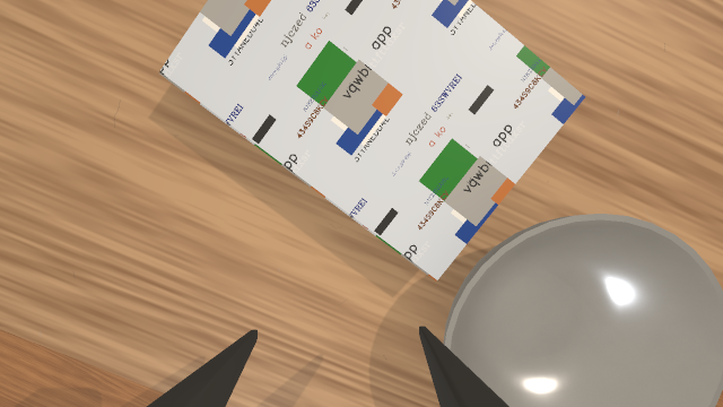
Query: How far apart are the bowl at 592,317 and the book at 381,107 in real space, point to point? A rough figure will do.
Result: 18 centimetres
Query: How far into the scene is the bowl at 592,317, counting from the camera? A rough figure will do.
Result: 23 centimetres
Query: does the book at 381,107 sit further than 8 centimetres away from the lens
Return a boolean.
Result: True
